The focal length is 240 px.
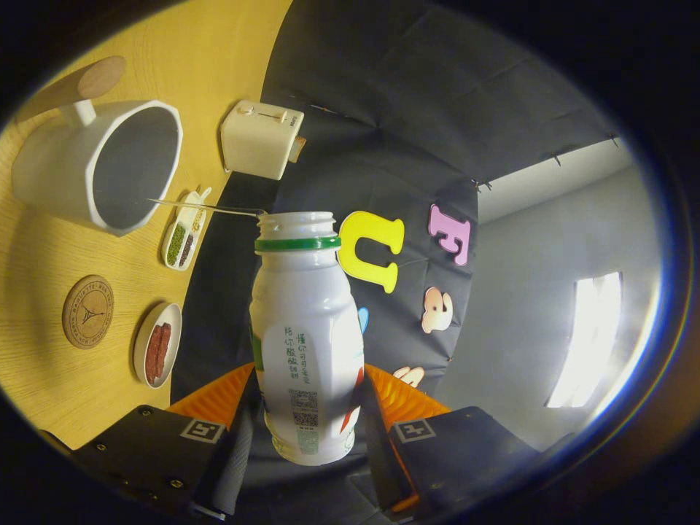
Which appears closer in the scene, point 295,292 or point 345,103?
point 295,292

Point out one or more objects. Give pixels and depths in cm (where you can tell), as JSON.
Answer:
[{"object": "white cup", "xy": [95, 164]}, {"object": "white plastic bottle", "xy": [306, 343], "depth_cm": 8.3}, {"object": "cream toaster", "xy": [261, 139], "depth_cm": 43.1}, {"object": "round cork coaster", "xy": [87, 311]}, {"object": "thin stream", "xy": [204, 208]}, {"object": "wooden table", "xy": [29, 249]}]

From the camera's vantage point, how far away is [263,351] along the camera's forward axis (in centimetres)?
8.6

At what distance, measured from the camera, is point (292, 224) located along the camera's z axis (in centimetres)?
8.6

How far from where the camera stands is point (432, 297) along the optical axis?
1.013m

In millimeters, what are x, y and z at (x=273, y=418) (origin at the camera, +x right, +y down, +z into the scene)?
(-35, 92, 93)

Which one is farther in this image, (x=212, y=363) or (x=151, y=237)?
(x=212, y=363)

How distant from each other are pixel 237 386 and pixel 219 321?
68.2 centimetres

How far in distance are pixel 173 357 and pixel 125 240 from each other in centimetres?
35.0

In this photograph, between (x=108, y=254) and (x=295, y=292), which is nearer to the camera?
(x=295, y=292)

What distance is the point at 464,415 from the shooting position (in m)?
0.066

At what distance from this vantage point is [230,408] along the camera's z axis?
2.90 inches

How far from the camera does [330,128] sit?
2.773ft

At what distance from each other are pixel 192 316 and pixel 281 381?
2.366 feet

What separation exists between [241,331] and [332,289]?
72.3 cm

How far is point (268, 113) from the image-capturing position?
0.423m

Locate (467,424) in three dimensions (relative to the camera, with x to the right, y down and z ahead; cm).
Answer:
(4.8, 6.6, 5.9)

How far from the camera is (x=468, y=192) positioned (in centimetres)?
118.8
